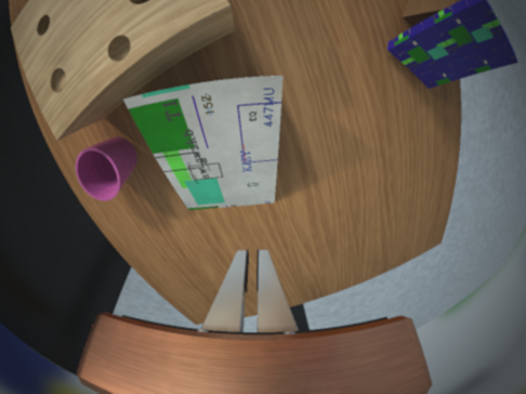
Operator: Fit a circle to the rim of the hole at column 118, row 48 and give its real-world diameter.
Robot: 2 cm.
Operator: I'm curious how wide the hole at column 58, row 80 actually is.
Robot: 2 cm.
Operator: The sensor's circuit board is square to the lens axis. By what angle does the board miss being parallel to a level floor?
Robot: 32°.
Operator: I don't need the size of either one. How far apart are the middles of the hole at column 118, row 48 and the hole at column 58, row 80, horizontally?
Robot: 6 cm.
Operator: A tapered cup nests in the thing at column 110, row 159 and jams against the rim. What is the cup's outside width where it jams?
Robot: 5 cm.
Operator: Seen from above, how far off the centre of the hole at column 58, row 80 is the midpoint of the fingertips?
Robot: 19 cm.
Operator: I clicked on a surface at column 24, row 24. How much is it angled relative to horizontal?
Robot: 0°.
